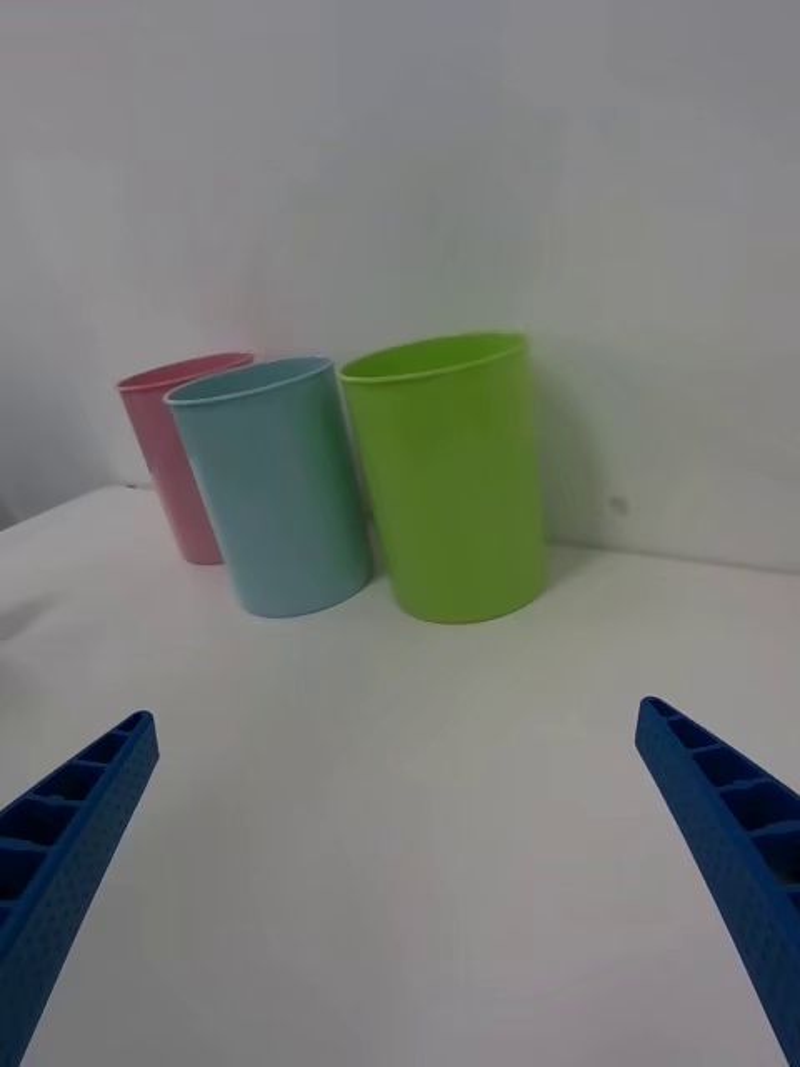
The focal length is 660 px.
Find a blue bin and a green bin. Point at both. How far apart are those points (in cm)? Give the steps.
Blue bin: at (274, 464), depth ≈ 55.6 cm
Green bin: at (449, 454), depth ≈ 48.1 cm
Offset in the image plane ≈ 14.2 cm
Depth offset = 55.6 - 48.1 = 7.5 cm
Straight-line distance = √(offset in the image plane² + depth offset²) = √(14.2² + 7.5²) = 16.1 cm
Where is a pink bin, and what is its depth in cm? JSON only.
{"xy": [145, 405], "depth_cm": 68.7}
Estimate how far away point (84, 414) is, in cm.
110.4
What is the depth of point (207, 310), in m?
0.780
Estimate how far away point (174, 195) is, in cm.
72.7
